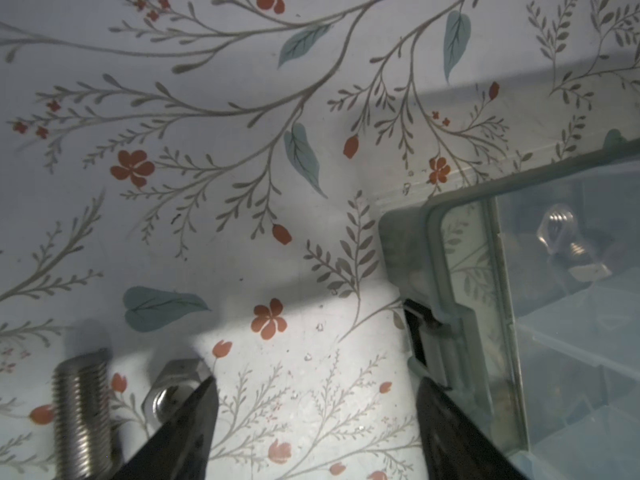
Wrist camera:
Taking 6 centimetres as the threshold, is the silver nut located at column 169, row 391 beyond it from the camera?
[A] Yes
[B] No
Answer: [A] Yes
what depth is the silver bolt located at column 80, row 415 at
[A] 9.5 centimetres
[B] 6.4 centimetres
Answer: [A] 9.5 centimetres
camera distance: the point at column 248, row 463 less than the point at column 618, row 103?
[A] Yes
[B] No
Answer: [A] Yes
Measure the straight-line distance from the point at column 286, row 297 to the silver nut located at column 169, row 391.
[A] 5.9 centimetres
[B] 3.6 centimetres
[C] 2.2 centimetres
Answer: [A] 5.9 centimetres
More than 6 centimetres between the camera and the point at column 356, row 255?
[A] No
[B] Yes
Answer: [B] Yes
